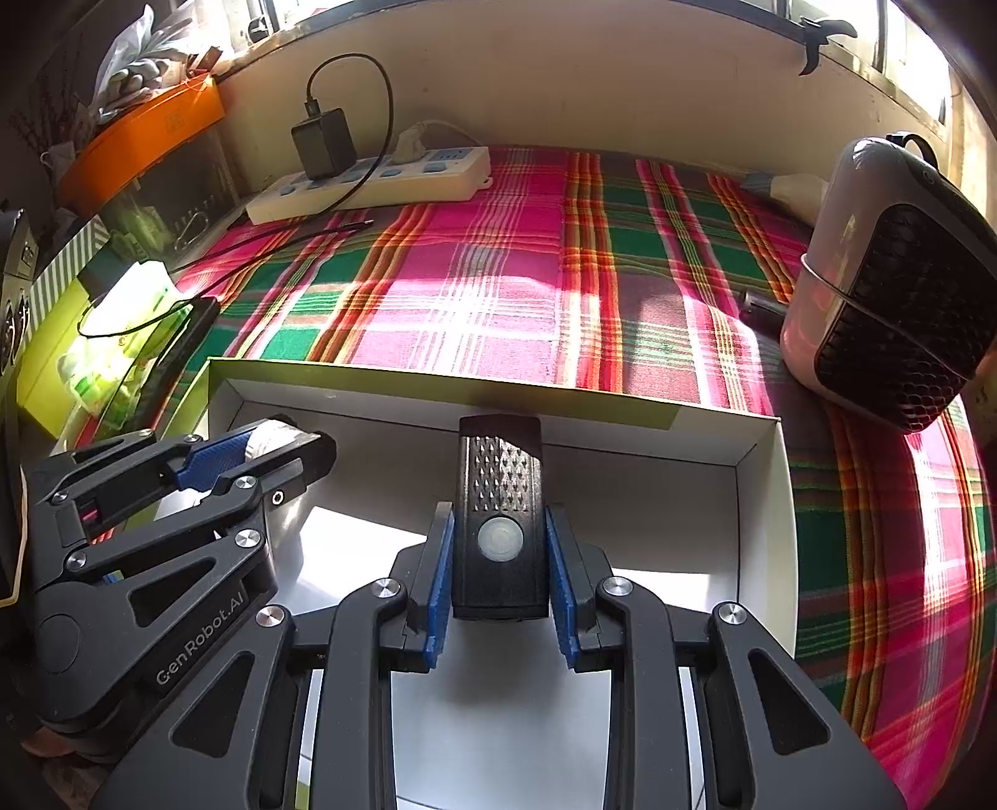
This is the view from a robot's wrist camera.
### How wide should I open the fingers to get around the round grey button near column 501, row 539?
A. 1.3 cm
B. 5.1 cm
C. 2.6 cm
A

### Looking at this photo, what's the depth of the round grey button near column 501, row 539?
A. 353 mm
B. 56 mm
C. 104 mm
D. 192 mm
C

